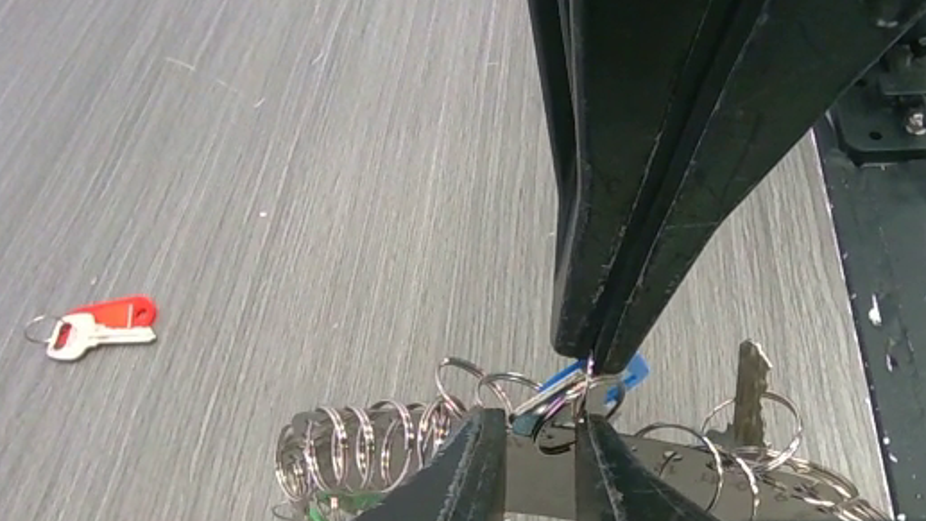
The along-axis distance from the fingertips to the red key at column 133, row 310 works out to 14.8 cm.
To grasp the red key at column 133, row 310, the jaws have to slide left.
